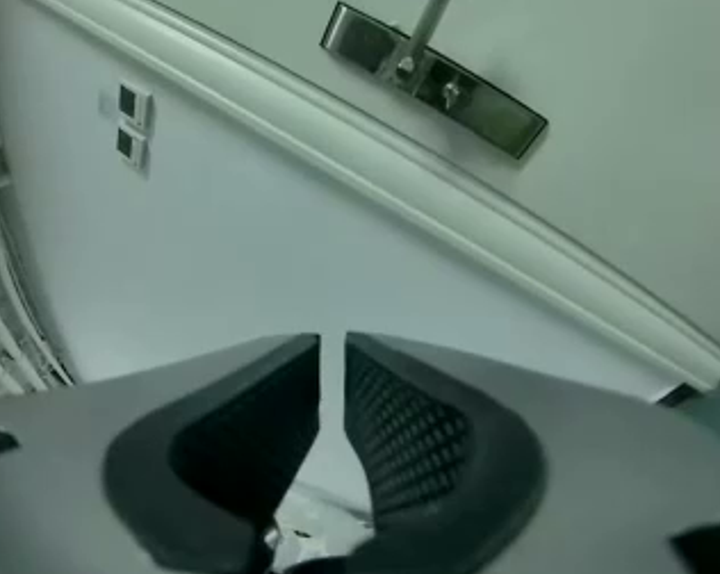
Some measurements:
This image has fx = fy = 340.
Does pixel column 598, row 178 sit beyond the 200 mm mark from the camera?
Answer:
yes
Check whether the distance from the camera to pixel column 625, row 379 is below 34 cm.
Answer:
no
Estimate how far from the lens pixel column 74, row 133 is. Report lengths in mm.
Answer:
Estimated at 651 mm.
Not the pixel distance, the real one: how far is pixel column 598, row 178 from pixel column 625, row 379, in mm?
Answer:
Somewhere around 495 mm.
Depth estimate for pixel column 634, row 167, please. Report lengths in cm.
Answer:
It's about 39.6 cm away.
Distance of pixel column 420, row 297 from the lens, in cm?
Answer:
Pixel column 420, row 297 sits about 65.3 cm away.
